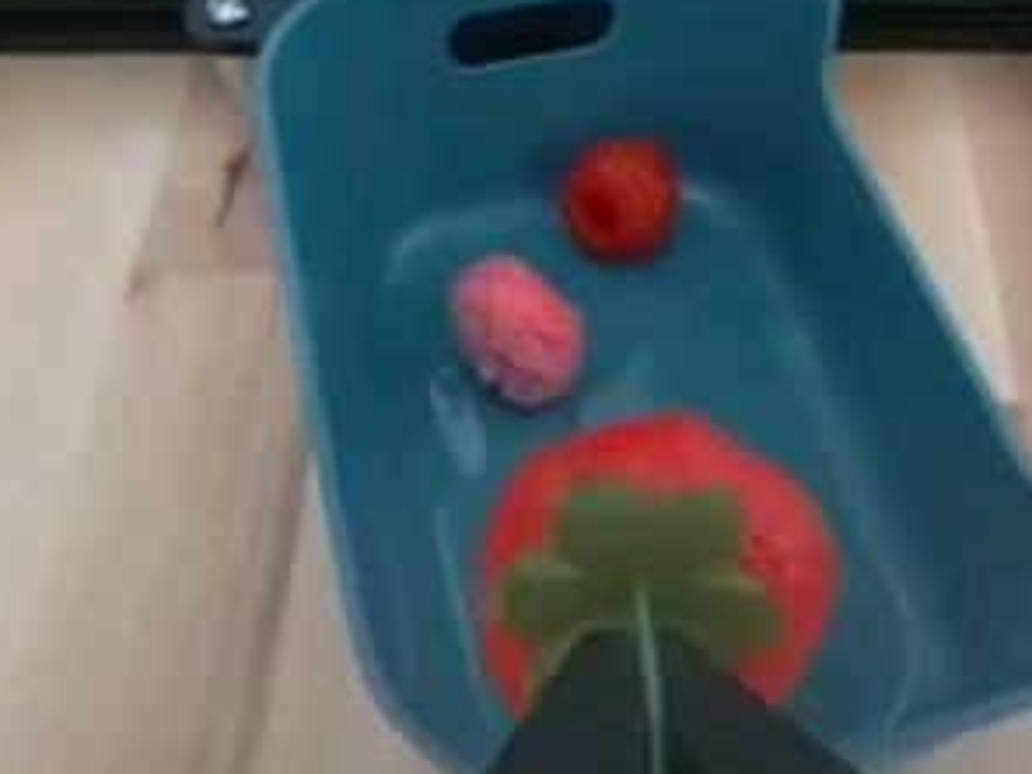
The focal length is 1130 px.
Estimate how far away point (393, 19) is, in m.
0.205
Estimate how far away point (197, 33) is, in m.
0.252
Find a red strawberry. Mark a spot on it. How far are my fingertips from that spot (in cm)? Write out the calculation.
Where the fingertips would meet: pixel (642, 668), depth ≈ 10.9 cm
Red strawberry: pixel (624, 187), depth ≈ 22.9 cm
Ahead = object depth - fingertip depth = 22.9 - 10.9 = 12.0 cm
Right of the fingertips ≈ 0.8 cm
Down from the fingertips ≈ -7.7 cm
Straight-line distance = √(ahead² + right² + down²) = √(12.0² + 0.8² + (-7.7)²) = 14.3 cm
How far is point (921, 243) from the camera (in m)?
0.244
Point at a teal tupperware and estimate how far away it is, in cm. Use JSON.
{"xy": [778, 330], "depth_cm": 22.6}
